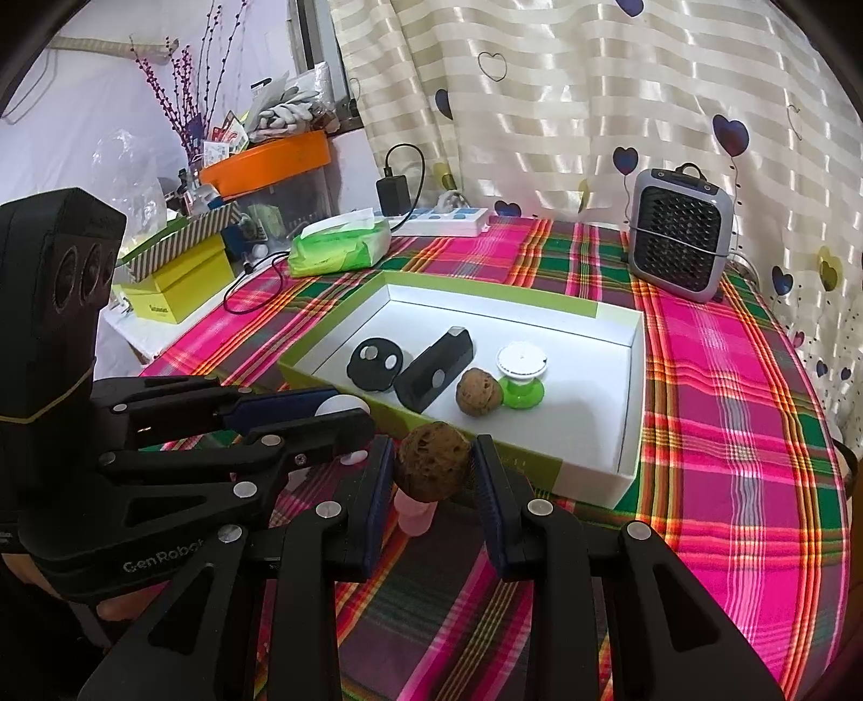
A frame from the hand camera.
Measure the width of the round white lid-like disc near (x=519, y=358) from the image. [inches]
1.2 inches
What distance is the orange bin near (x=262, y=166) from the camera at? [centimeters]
44.3 centimeters
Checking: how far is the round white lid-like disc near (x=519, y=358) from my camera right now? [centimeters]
19.9 centimeters
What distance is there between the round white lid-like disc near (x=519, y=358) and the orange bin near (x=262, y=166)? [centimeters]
53.5 centimeters
